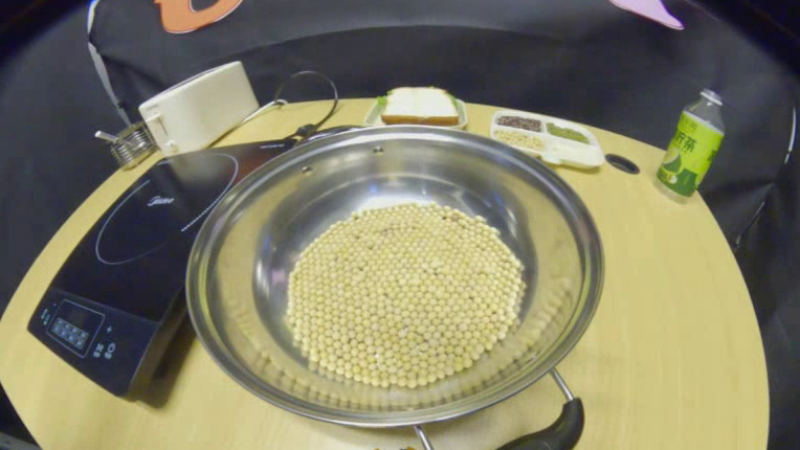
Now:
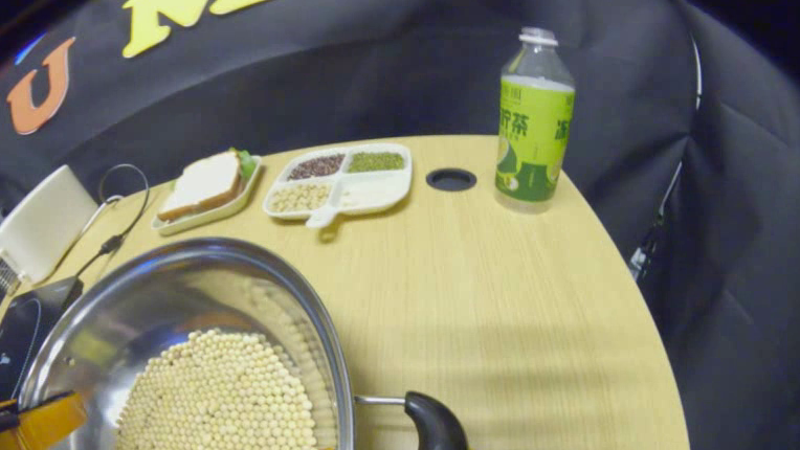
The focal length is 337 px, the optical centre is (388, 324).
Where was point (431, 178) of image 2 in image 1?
[608, 158]
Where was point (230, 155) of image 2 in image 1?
[438, 91]
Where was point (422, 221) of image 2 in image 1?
[613, 185]
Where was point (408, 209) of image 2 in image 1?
[600, 174]
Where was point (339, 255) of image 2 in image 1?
hidden
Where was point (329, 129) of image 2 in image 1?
[507, 97]
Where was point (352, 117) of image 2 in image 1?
[529, 93]
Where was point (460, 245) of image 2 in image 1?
[640, 207]
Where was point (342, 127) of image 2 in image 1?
[519, 98]
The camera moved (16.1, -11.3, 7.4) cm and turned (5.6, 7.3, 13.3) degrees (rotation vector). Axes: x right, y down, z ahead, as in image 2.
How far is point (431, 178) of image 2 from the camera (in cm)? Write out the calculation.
In image 1: (608, 158)
Lens distortion: too large to triangulate
Estimated depth ≈ 34.8 cm
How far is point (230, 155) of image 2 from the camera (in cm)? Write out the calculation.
In image 1: (438, 91)
Lens distortion: too large to triangulate
Estimated depth ≈ 39.4 cm
